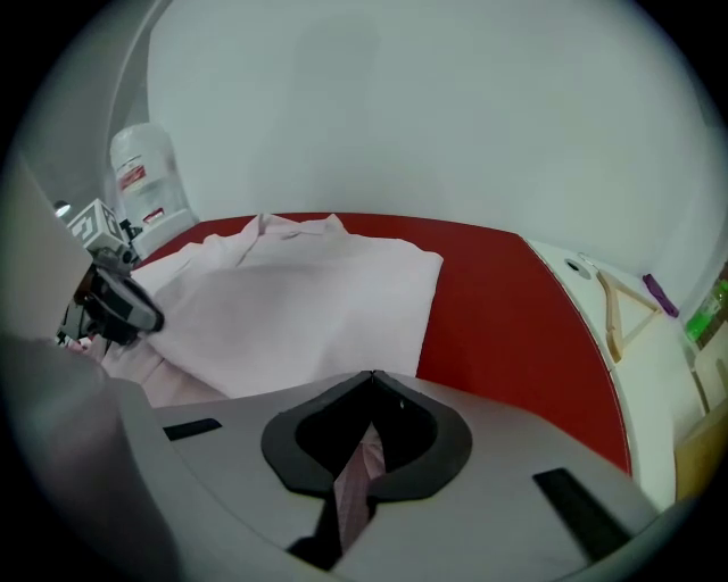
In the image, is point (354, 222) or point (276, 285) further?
point (354, 222)

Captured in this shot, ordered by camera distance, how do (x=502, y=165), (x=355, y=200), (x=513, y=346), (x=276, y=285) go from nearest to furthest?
1. (x=513, y=346)
2. (x=276, y=285)
3. (x=502, y=165)
4. (x=355, y=200)

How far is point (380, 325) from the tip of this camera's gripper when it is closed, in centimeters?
4.1

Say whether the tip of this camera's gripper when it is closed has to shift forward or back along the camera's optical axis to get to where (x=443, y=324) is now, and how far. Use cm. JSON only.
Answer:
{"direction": "forward", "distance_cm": 3.8}

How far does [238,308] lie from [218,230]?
1.524 feet

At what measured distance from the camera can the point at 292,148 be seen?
0.334m

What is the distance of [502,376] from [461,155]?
38.0 cm

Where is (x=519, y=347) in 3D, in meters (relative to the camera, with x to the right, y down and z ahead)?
(0.131, 0.052, 0.120)

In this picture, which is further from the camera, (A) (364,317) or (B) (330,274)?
(B) (330,274)

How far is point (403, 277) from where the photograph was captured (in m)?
0.175

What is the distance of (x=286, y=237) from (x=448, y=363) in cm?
32.7

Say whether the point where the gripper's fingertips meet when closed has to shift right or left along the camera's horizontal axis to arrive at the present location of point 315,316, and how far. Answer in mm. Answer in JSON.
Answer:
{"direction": "left", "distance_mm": 43}

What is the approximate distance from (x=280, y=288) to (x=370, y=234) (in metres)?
0.183

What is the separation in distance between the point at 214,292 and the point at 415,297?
0.795 feet

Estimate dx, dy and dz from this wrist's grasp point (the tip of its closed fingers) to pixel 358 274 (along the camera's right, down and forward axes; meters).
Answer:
(-0.007, -0.069, 0.079)

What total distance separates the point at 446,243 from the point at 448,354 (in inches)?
7.88

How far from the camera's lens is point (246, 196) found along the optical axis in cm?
45.1

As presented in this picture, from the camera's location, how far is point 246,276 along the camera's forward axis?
0.198 m

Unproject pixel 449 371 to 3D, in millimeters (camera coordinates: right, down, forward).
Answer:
(58, 61, 113)

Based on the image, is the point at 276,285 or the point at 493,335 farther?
the point at 276,285

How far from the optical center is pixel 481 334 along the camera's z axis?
0.133 m

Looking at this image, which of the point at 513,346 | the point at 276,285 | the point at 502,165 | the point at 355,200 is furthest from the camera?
the point at 355,200

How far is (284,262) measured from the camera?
22.4 cm

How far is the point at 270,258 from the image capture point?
0.237 meters

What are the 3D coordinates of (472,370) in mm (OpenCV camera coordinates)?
(76, 61, 111)

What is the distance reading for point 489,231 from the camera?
1.029ft

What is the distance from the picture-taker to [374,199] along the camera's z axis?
14.87 inches
